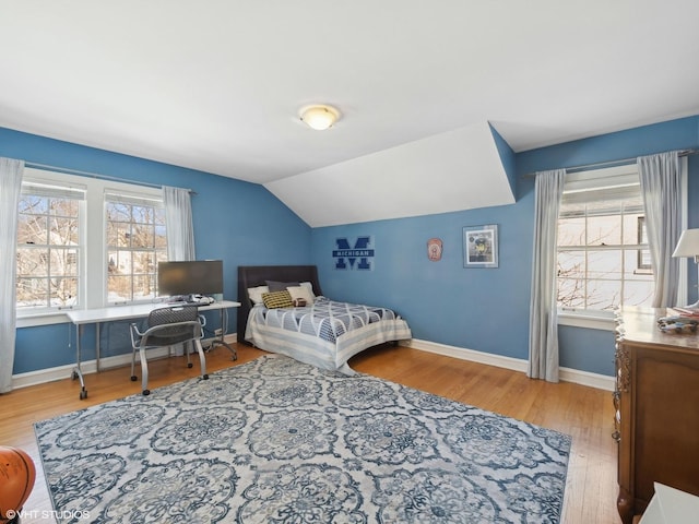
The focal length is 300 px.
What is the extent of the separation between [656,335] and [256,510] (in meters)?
2.18

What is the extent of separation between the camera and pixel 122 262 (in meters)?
3.71

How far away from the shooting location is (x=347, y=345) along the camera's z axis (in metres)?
3.46

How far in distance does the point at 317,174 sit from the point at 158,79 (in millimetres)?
2396

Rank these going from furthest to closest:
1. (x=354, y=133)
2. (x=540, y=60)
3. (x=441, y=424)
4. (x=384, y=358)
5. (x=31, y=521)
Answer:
(x=384, y=358)
(x=354, y=133)
(x=441, y=424)
(x=540, y=60)
(x=31, y=521)

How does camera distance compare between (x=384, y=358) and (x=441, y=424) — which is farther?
(x=384, y=358)

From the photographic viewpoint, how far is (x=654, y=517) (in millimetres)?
966

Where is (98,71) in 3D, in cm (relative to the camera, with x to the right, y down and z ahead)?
(-167, -127, 203)

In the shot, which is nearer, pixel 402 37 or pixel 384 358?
pixel 402 37

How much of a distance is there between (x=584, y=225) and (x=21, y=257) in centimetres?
584

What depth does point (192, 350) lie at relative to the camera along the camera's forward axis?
4.15m

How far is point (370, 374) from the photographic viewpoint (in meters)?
3.29

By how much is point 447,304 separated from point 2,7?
4.36 metres

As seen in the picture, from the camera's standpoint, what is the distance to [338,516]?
1480 mm

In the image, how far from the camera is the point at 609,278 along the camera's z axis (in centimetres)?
310

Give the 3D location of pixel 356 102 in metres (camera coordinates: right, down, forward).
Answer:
(0.06, -1.28, 2.44)

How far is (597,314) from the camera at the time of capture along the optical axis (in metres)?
3.12

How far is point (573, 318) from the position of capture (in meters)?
3.15

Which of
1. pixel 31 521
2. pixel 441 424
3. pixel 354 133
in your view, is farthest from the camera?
pixel 354 133

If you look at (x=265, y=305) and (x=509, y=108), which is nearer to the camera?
(x=509, y=108)

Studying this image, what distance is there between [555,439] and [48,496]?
10.1 feet

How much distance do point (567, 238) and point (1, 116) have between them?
5.56m

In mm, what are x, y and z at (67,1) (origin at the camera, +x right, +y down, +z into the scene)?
(-1383, -1276, 1491)
